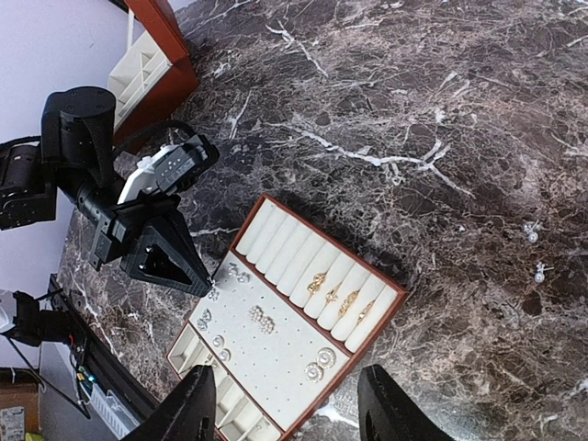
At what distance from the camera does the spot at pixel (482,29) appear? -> 22.7 cm
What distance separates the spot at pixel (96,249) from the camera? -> 23.9 cm
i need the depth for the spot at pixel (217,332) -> 27.8 cm
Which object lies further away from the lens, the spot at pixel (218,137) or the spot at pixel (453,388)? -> The spot at pixel (218,137)
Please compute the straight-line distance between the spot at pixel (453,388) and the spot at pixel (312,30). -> 40.1 cm
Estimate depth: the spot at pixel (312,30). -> 34.3 cm
